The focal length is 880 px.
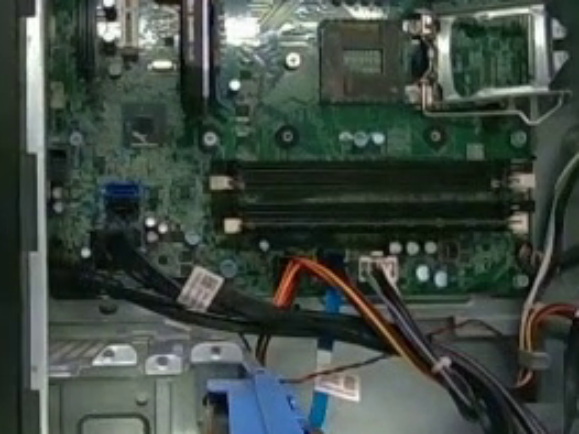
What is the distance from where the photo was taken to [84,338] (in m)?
0.427

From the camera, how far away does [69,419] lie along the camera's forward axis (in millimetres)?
435

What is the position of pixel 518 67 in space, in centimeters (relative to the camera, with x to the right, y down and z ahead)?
(11.6, -7.6, 46.2)

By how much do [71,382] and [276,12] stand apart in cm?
21.5

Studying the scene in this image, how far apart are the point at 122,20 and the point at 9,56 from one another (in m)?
0.162

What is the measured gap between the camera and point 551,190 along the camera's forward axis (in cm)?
46.9

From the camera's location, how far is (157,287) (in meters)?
0.373

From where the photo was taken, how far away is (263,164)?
43.6cm

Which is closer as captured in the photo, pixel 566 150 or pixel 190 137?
pixel 190 137

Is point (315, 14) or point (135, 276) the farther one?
point (315, 14)

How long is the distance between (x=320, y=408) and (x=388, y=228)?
0.103m

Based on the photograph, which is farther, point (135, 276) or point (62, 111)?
point (62, 111)

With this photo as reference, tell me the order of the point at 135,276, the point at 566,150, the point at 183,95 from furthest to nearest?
the point at 566,150 > the point at 183,95 > the point at 135,276

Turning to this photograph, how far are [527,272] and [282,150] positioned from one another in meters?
0.139

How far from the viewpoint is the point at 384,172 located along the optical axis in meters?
0.446

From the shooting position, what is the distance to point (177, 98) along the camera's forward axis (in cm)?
43.9

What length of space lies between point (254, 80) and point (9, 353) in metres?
0.221

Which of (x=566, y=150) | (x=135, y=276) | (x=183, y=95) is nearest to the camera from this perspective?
(x=135, y=276)

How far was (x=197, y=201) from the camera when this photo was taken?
43.6 centimetres

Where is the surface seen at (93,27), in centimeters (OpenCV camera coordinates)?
(-9.8, -9.4, 43.3)

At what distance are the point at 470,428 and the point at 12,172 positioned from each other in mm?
296

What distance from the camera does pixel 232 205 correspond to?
42.9 centimetres

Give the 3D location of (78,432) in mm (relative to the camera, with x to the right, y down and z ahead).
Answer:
(-108, 111, 435)
